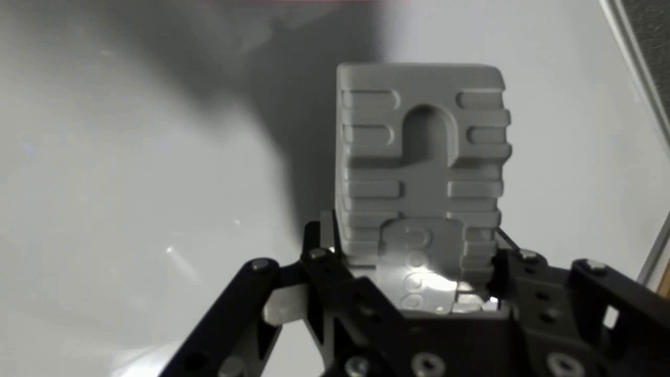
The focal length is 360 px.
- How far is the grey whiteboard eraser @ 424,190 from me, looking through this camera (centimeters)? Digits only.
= 12.3
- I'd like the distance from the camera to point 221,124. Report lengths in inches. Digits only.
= 8.3
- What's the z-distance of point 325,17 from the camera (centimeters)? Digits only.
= 22.2
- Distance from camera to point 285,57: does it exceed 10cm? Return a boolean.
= True
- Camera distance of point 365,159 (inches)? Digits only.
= 4.6
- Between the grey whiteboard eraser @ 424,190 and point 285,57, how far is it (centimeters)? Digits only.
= 13.7
